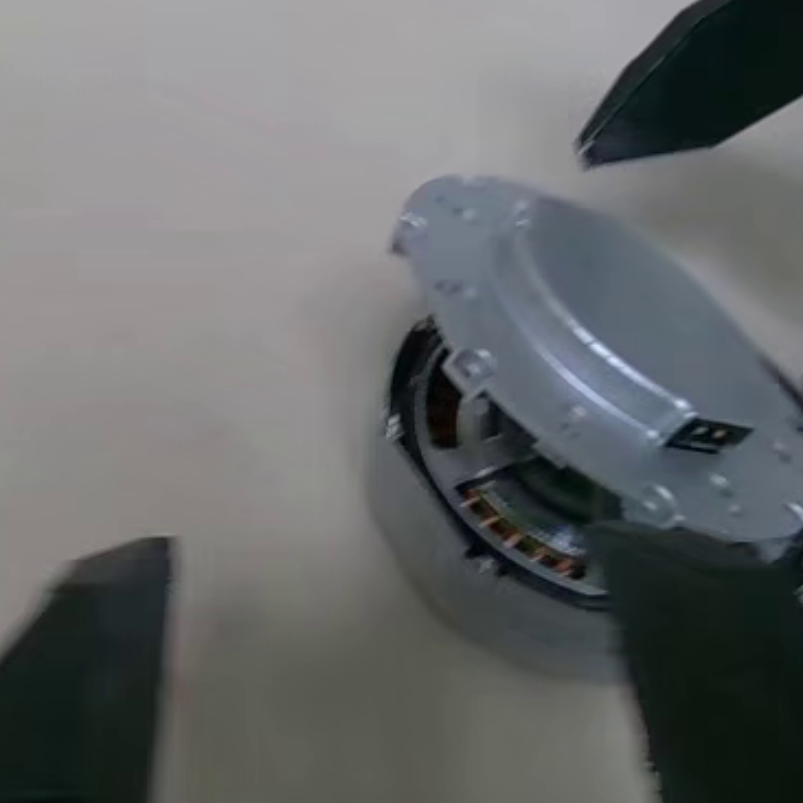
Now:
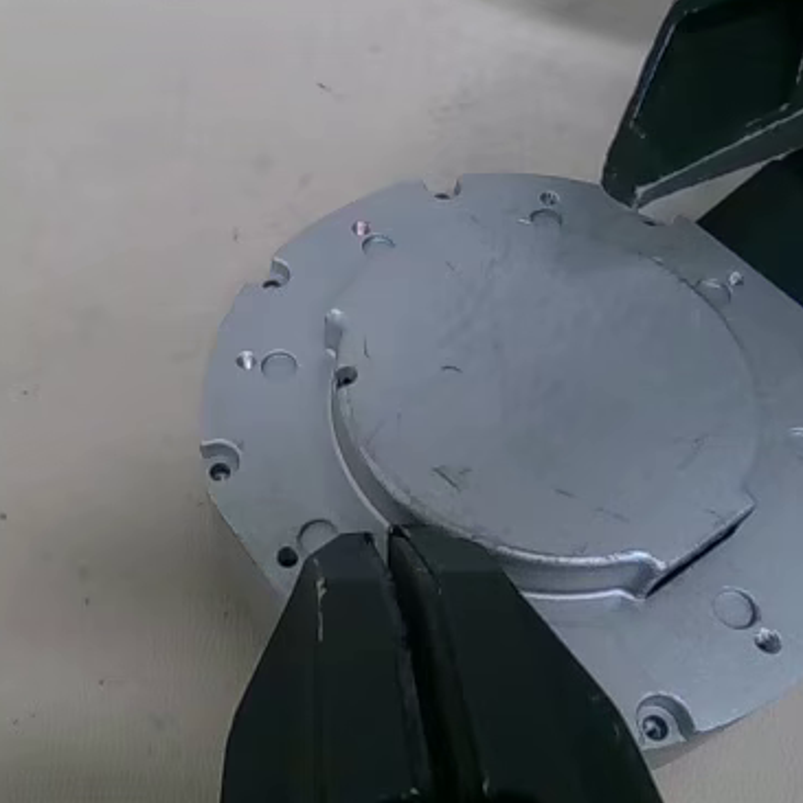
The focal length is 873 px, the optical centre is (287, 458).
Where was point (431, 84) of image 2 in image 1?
[590, 194]
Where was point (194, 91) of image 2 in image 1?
[406, 164]
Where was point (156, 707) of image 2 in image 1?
[312, 570]
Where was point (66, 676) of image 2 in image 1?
[251, 535]
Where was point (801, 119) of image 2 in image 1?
moved
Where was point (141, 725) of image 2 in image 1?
[299, 578]
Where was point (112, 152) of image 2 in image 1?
[338, 194]
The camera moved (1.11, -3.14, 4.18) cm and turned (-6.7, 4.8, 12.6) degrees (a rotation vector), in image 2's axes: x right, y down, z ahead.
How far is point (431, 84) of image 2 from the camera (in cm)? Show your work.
Same point in image 1: (590, 194)
Lens distortion: small
With the camera's turn undone = (590, 194) rotated by (6.7, -4.8, -12.6) degrees = (446, 32)
Disparity in y = 32 - 84 = -52 px
Pixels from centre = 32 - 458 = -426 px
Depth = (focal length · move down - pixels from centre · move ahead) / disparity = (873 · (-3.14) - (-426) · 4.18) / (-52) = (-2741.22 - (-1780.68)) / (-52) = -960.54 / (-52) = 18.5 cm
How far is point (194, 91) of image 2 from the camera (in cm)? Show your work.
Same point in image 1: (406, 164)
Lens distortion: small
With the camera's turn undone = (406, 164) rotated by (6.7, -4.8, -12.6) degrees = (255, 36)
Disparity in x = 255 - 194 = 61 px
Pixels from centre = 255 - 287 = -32 px
Depth = (focal length · move right - pixels from centre · move ahead) / disparity = (873 · 1.11 - (-32) · 4.18) / 61 = (969.03 - (-133.76)) / 61 = 1102.79 / 61 = 18.1 cm
